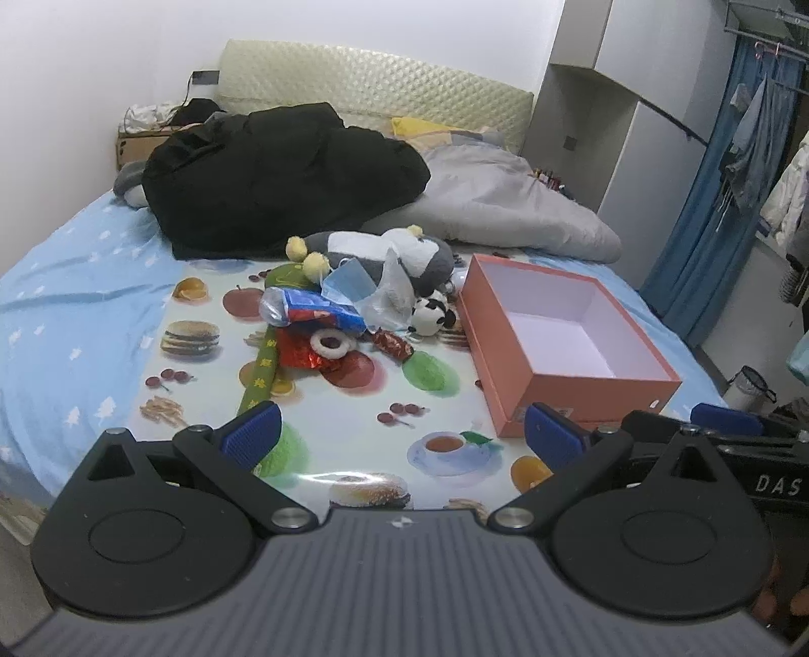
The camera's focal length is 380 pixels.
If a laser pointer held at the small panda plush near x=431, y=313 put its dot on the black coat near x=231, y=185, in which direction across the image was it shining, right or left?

Left

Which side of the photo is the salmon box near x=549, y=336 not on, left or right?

Left

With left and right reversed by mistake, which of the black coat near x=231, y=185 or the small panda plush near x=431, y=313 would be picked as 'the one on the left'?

The small panda plush

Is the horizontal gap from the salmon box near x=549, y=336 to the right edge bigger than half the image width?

No

